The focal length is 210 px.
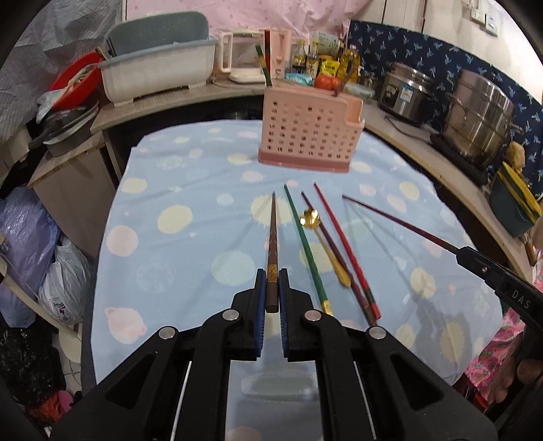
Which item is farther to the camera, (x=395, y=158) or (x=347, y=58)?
(x=347, y=58)

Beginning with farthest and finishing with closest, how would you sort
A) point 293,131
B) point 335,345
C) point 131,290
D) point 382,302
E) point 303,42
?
point 303,42
point 293,131
point 382,302
point 131,290
point 335,345

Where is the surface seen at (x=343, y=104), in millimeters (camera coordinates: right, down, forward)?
(119, -192, 294)

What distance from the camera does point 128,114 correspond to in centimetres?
42.0

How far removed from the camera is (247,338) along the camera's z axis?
0.07 m

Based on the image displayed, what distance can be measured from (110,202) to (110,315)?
63.0 cm

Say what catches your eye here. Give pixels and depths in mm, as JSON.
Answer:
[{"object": "loose chopsticks", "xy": [347, 246], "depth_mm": 263}]

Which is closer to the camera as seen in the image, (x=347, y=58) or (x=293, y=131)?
(x=293, y=131)

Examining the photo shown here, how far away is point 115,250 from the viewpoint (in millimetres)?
210

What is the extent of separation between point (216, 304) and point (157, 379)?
0.16m

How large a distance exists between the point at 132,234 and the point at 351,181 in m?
0.38

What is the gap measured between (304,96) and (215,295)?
1.011 feet

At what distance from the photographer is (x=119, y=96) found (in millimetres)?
442

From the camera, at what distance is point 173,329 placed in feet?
0.22

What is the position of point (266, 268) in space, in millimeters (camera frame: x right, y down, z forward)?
(-6, 55, 233)

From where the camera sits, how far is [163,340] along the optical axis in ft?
0.20

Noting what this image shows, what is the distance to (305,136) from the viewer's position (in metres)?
0.34

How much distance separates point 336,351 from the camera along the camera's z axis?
0.189ft
